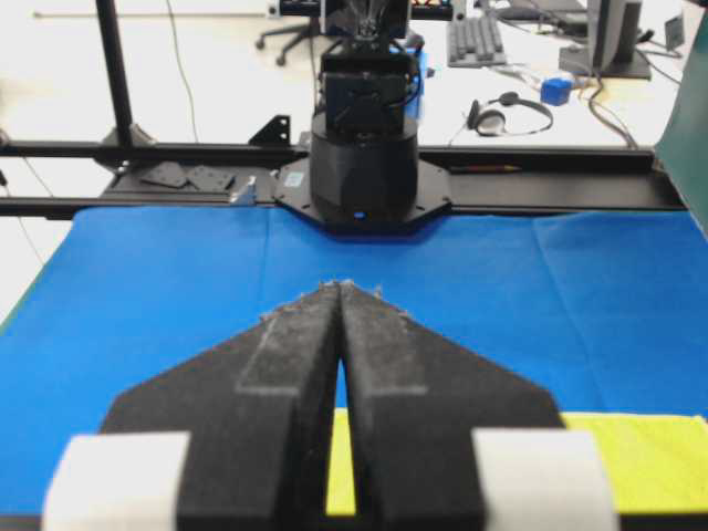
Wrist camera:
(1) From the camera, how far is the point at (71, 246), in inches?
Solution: 29.9 inches.
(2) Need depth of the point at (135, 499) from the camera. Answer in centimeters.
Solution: 7.7 centimeters.
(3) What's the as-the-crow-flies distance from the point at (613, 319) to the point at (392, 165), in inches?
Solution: 10.5 inches.
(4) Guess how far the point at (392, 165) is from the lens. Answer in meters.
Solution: 0.748 meters.
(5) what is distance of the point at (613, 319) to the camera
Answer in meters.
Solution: 0.652 meters.
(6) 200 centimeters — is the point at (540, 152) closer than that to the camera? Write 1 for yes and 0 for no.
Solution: 1
